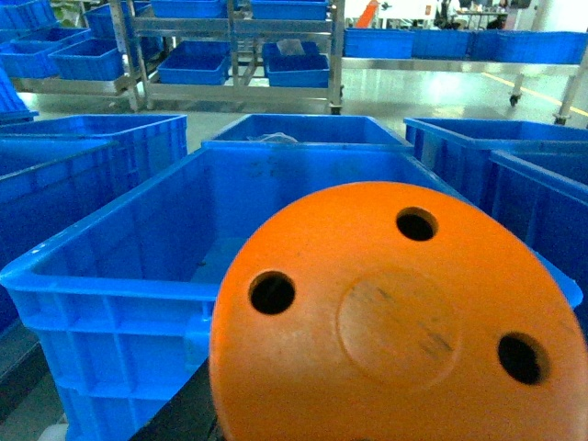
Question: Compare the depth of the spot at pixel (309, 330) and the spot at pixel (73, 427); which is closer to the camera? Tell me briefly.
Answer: The spot at pixel (309, 330), I think.

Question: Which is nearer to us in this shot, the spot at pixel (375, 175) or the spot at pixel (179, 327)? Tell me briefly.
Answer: Looks like the spot at pixel (179, 327).

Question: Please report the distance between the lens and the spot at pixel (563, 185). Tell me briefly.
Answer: I'd estimate 41.2 centimetres.

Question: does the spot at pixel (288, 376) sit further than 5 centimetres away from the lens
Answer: Yes

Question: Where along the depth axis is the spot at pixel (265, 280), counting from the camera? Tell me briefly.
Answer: It's about 7.4 centimetres away.

